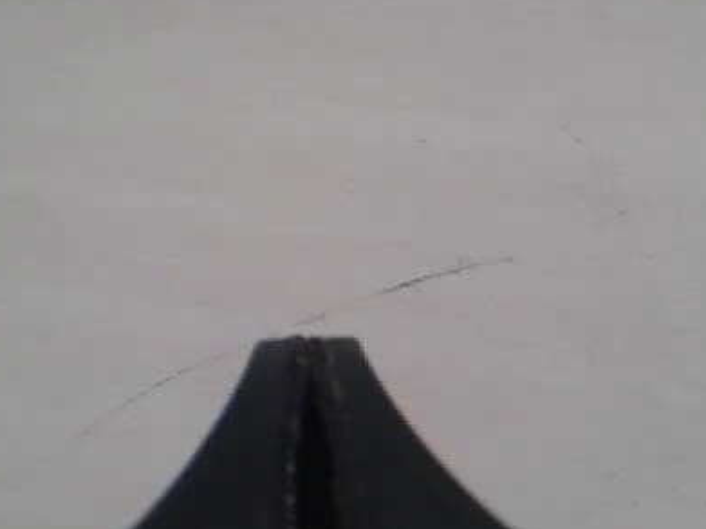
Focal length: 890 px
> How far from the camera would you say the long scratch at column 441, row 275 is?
39.2 cm
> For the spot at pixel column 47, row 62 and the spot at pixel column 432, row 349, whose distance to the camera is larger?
the spot at pixel column 47, row 62
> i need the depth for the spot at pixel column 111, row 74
50.2 cm
